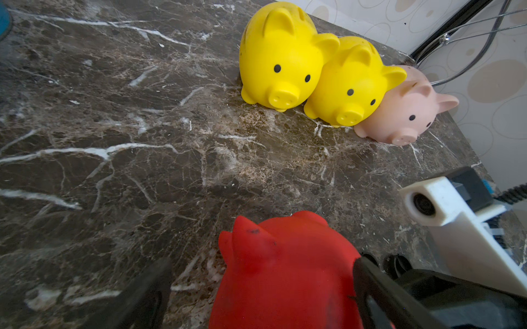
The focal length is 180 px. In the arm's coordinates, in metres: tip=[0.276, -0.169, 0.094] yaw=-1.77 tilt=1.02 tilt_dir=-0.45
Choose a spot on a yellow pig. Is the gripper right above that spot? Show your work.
Yellow pig: pixel (284, 53)
Spot straight below the gripper: (224, 270)
Error right in the image ≈ 0.024 m
Error up in the image ≈ 0.180 m
Image right, in the arm's axes = (cos(yaw), sin(yaw)) = (cos(-1.77), sin(-1.77)) = (-0.198, -0.980)
Image up, in the arm's axes = (-sin(yaw), cos(yaw)) = (0.980, -0.198)
Move = error right × image right + error up × image up = 0.024 × (-0.198, -0.980) + 0.180 × (0.980, -0.198) = (0.172, -0.059) m
Target = tip + move = (0.276, -0.169) + (0.172, -0.059) = (0.448, -0.228) m
Distance to move = √(0.172² + (-0.059)²) = 0.182 m
Lined up (within 0.02 m)? 0.182 ≥ 0.02, so no
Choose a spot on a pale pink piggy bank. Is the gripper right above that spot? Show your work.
Pale pink piggy bank: pixel (410, 106)
Spot straight below the gripper: (224, 270)
Error right in the image ≈ 0.217 m
Error up in the image ≈ 0.183 m
Image right, in the arm's axes = (cos(yaw), sin(yaw)) = (cos(-1.77), sin(-1.77)) = (-0.198, -0.980)
Image up, in the arm's axes = (-sin(yaw), cos(yaw)) = (0.980, -0.198)
Move = error right × image right + error up × image up = 0.217 × (-0.198, -0.980) + 0.183 × (0.980, -0.198) = (0.136, -0.249) m
Target = tip + move = (0.276, -0.169) + (0.136, -0.249) = (0.412, -0.418) m
Distance to move = √(0.136² + (-0.249)²) = 0.284 m
Lined up (within 0.02 m)? 0.284 ≥ 0.02, so no
